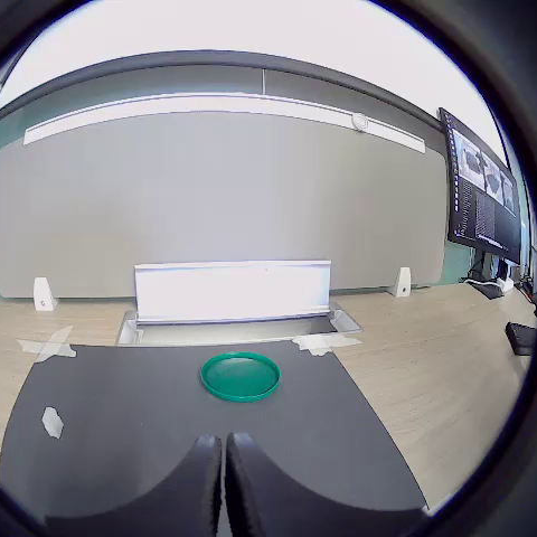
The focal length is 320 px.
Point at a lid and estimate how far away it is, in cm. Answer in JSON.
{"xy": [239, 375], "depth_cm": 33.8}
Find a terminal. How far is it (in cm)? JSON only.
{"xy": [50, 421], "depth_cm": 20.3}
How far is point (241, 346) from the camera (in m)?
0.398
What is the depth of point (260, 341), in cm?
40.8
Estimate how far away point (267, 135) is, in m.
0.438
